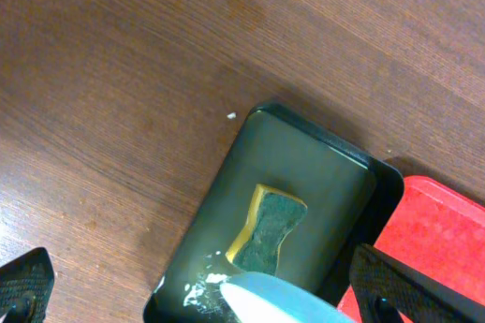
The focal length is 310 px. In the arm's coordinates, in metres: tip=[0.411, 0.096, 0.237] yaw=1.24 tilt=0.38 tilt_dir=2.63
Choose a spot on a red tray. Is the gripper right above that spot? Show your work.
Red tray: at (441, 235)
Where the gripper would land: (187, 167)
Error right in the picture ≈ 0.313 m
Error up in the picture ≈ -0.085 m
Picture right, in the arm's axes = (cos(yaw), sin(yaw)) = (cos(1.24), sin(1.24)) = (0.325, 0.946)
Picture up, in the arm's axes = (-sin(yaw), cos(yaw)) = (-0.946, 0.325)
Move = error right * picture right + error up * picture up = 0.313 * (0.325, 0.946) + (-0.085) * (-0.946, 0.325) = (0.182, 0.268) m
Target = tip + move = (0.411, 0.096) + (0.182, 0.268) = (0.593, 0.364) m
Length of the move = sqrt(0.182^2 + 0.268^2) = 0.324 m
Lined up (within 0.02 m)? 0.324 >= 0.02, so no
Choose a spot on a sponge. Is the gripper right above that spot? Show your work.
Sponge: at (276, 209)
Where the gripper would land: (187, 167)
Error right in the picture ≈ 0.094 m
Error up in the picture ≈ -0.042 m
Picture right, in the arm's axes = (cos(yaw), sin(yaw)) = (cos(1.24), sin(1.24)) = (0.325, 0.946)
Picture up, in the arm's axes = (-sin(yaw), cos(yaw)) = (-0.946, 0.325)
Move = error right * picture right + error up * picture up = 0.094 * (0.325, 0.946) + (-0.042) * (-0.946, 0.325) = (0.070, 0.075) m
Target = tip + move = (0.411, 0.096) + (0.070, 0.075) = (0.481, 0.171) m
Length of the move = sqrt(0.070^2 + 0.075^2) = 0.103 m
Lined up (within 0.02 m)? 0.103 >= 0.02, so no
